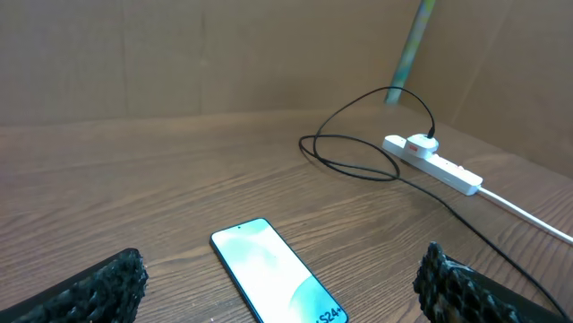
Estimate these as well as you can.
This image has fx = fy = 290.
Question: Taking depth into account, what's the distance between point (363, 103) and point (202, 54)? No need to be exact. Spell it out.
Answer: Fifty-six centimetres

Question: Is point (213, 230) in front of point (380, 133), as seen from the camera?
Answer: Yes

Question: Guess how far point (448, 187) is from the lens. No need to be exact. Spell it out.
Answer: Fifty-five centimetres

